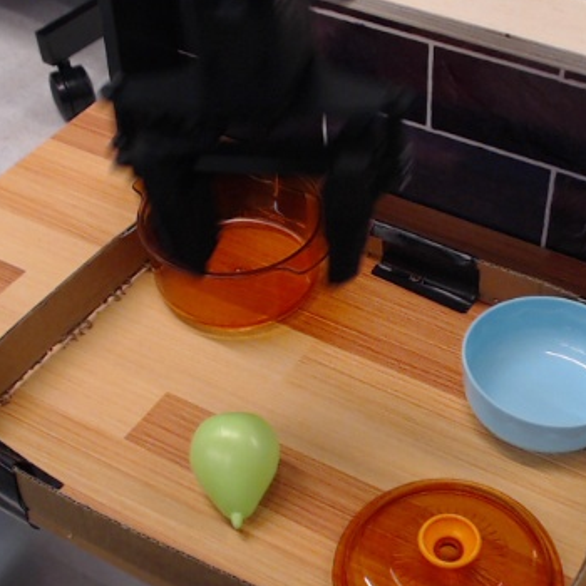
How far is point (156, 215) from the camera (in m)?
0.344
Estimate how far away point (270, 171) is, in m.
0.335
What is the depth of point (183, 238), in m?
0.350
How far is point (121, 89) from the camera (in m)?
0.327
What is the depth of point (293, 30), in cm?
31.0
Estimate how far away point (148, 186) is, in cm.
33.5
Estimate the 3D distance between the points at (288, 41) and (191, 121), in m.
0.056
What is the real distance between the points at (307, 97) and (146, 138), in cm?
5.5
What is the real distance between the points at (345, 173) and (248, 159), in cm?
3.6
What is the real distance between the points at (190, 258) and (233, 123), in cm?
6.2
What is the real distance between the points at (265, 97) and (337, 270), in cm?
6.8
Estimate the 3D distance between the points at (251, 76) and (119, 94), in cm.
4.9
